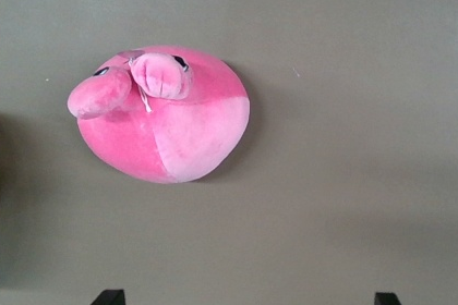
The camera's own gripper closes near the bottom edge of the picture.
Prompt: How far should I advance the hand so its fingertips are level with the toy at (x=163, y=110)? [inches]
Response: 10.0 in from the fingertips.

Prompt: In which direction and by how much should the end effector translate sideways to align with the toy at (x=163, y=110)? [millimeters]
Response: That's 103 mm to the left.

